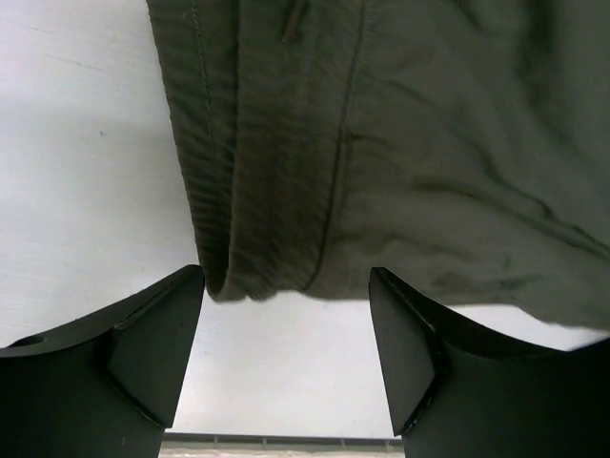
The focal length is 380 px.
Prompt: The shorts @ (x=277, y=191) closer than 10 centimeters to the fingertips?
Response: Yes

